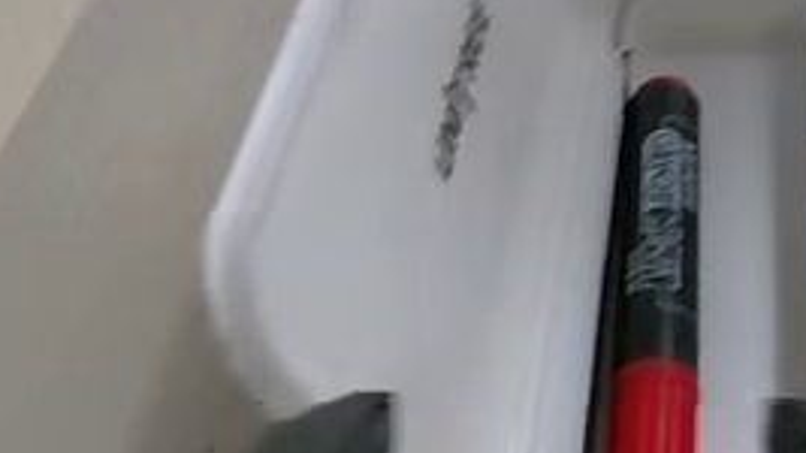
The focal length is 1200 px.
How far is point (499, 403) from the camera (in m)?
0.211
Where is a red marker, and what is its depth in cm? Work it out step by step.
Location: (656, 318)
Edges: (618, 304), (697, 305)
Apparent size = √((697 − 618)² + (305 − 304)²) = 79 px
Actual size ≈ 1.6 cm
Depth = focal length × actual size / apparent size = 1200 × 1.6 / 79 = 24.3 cm
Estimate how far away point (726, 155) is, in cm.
28.0
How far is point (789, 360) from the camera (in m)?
0.243
